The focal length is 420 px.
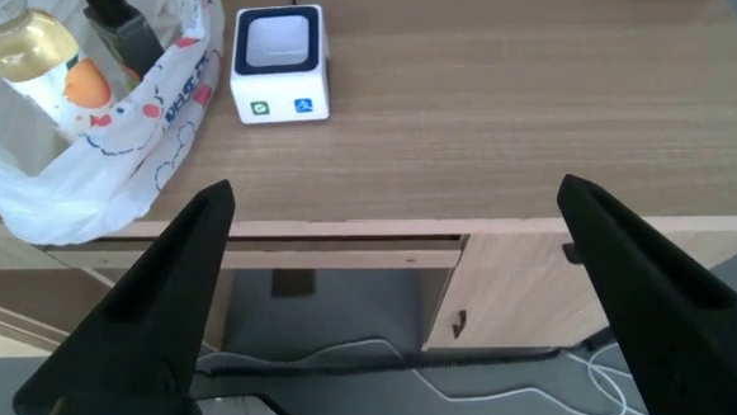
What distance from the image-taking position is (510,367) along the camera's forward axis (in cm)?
98.7

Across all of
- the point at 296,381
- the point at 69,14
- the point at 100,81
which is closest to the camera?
the point at 100,81

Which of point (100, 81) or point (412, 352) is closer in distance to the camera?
point (100, 81)

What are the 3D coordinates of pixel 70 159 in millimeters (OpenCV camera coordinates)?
(-219, -36, 300)

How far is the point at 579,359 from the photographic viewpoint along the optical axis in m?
0.995

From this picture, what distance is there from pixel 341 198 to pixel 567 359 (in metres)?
0.870

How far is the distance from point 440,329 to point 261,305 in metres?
0.508

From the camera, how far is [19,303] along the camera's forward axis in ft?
2.483

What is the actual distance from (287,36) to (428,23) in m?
0.200

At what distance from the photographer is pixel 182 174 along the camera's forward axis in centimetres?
41.4

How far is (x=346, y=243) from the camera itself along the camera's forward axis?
47.1 centimetres

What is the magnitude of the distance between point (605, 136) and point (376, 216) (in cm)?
25.8

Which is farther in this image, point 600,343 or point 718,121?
point 600,343

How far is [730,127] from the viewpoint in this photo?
1.447 ft

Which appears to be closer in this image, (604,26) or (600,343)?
(604,26)

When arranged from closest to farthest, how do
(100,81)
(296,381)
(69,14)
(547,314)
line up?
1. (100,81)
2. (69,14)
3. (547,314)
4. (296,381)

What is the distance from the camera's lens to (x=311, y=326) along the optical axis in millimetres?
1039

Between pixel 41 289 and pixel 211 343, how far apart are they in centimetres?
36.9

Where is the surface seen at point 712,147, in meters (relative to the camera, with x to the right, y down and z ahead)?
(0.351, -0.061, 0.428)

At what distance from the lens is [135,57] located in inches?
16.19

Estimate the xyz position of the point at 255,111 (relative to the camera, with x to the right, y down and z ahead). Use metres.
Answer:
(-0.117, -0.100, 0.430)

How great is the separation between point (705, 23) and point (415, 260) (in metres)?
0.471

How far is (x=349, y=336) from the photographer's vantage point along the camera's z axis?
40.37 inches
